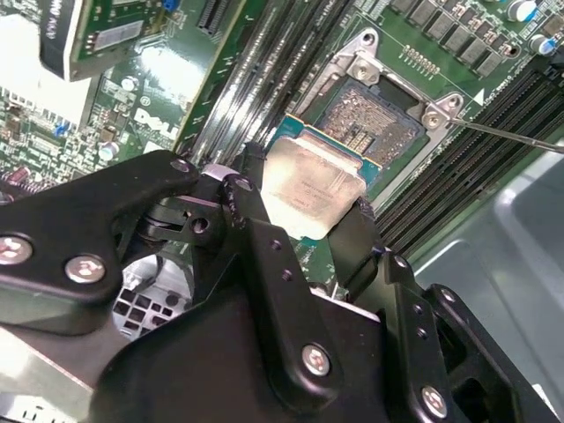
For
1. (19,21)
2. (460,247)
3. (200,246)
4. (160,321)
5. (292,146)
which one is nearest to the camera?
(200,246)

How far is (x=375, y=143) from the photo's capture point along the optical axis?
0.191 metres

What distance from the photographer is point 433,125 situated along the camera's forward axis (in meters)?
0.181

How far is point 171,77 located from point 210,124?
3.0cm

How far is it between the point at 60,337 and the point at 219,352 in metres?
0.026

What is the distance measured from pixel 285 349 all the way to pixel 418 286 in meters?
0.069

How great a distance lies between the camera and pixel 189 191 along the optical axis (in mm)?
103

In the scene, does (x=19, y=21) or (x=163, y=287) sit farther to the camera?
(x=163, y=287)

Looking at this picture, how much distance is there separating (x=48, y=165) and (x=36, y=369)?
20.2cm

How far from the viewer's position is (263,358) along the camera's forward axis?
0.065 m

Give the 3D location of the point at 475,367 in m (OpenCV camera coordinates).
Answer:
(0.051, 0.041, 0.091)

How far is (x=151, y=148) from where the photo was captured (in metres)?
0.206

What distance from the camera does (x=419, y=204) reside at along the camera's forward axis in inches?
8.47

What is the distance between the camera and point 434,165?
7.82 inches

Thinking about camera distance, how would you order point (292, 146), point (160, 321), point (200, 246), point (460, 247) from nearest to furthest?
point (200, 246), point (292, 146), point (460, 247), point (160, 321)

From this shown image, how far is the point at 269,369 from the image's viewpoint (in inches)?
2.44

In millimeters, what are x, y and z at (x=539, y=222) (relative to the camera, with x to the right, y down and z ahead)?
(136, 7, 181)

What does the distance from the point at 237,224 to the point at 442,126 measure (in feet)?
0.466

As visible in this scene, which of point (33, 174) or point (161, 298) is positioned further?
point (161, 298)

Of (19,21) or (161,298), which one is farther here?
(161,298)

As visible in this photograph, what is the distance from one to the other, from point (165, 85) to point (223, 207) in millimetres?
111

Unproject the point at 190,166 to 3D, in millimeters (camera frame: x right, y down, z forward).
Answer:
(-27, -13, 106)

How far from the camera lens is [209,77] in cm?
14.9
